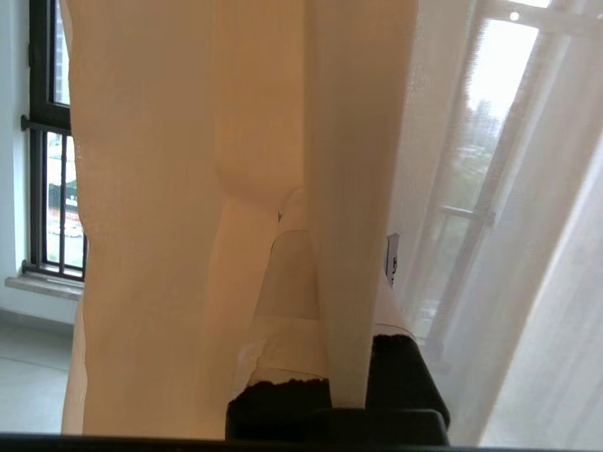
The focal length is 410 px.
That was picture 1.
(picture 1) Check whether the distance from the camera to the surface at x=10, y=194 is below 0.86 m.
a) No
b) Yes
a)
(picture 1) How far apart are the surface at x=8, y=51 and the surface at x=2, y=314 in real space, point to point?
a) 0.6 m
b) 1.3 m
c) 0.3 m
b)
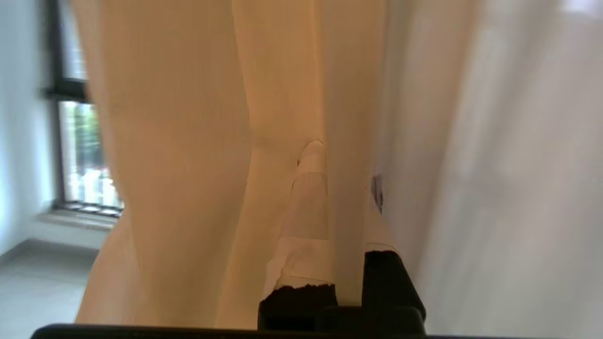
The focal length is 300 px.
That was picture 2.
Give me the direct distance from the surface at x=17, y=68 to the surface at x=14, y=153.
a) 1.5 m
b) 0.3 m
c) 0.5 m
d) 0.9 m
c)
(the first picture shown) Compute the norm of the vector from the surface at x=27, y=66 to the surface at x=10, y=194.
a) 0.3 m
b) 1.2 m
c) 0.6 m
c)
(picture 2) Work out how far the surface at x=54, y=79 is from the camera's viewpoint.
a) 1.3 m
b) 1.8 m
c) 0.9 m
b)
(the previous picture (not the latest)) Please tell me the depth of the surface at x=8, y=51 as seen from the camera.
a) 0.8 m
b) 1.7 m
b)
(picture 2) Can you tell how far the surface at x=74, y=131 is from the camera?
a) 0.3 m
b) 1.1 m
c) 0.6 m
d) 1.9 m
d)
